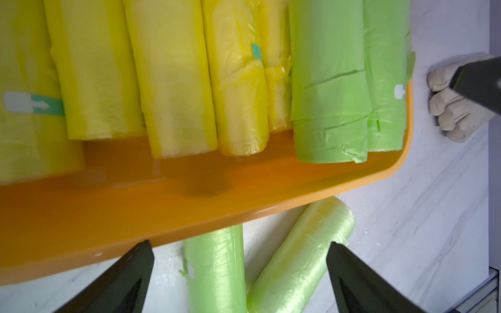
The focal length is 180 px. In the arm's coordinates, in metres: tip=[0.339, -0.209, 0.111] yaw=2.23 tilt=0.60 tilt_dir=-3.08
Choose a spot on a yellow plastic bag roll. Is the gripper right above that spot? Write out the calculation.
Yellow plastic bag roll: pixel (91, 51)
Where the gripper would land: (216, 209)
Gap right in the picture: about -0.084 m
Gap up in the picture: about 0.107 m
Picture right, in the arm's axes = (cos(yaw), sin(yaw)) = (cos(2.23), sin(2.23)) = (-0.612, 0.790)
Picture up, in the arm's axes = (-sin(yaw), cos(yaw)) = (-0.790, -0.612)
Move = gap right * picture right + gap up * picture up = -0.084 * (-0.612, 0.790) + 0.107 * (-0.790, -0.612) = (-0.033, -0.132) m
New position = tip + move = (0.339, -0.209) + (-0.033, -0.132) = (0.306, -0.341) m
Distance to move = sqrt((-0.033)^2 + (-0.132)^2) = 0.136 m
Lined up (within 0.02 m)? 0.136 >= 0.02, so no
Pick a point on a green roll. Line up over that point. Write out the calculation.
Green roll: pixel (282, 289)
Where the gripper would land: (216, 209)
Gap right in the picture: about 0.056 m
Gap up in the picture: about -0.067 m
Picture right, in the arm's axes = (cos(yaw), sin(yaw)) = (cos(2.23), sin(2.23)) = (-0.612, 0.790)
Picture up, in the arm's axes = (-sin(yaw), cos(yaw)) = (-0.790, -0.612)
Move = gap right * picture right + gap up * picture up = 0.056 * (-0.612, 0.790) + (-0.067) * (-0.790, -0.612) = (0.019, 0.085) m
New position = tip + move = (0.339, -0.209) + (0.019, 0.085) = (0.358, -0.124) m
Distance to move = sqrt(0.019^2 + 0.085^2) = 0.087 m
Already lined up (within 0.02 m)? 0.087 >= 0.02, so no
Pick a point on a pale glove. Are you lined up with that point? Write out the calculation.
Pale glove: pixel (454, 116)
Where the gripper would land: (216, 209)
Gap right in the picture: about 0.419 m
Gap up in the picture: about 0.116 m
Picture right, in the arm's axes = (cos(yaw), sin(yaw)) = (cos(2.23), sin(2.23)) = (-0.612, 0.790)
Picture up, in the arm's axes = (-sin(yaw), cos(yaw)) = (-0.790, -0.612)
Move = gap right * picture right + gap up * picture up = 0.419 * (-0.612, 0.790) + 0.116 * (-0.790, -0.612) = (-0.348, 0.260) m
New position = tip + move = (0.339, -0.209) + (-0.348, 0.260) = (-0.009, 0.051) m
Distance to move = sqrt((-0.348)^2 + 0.260^2) = 0.434 m
Lined up (within 0.02 m)? 0.434 >= 0.02, so no
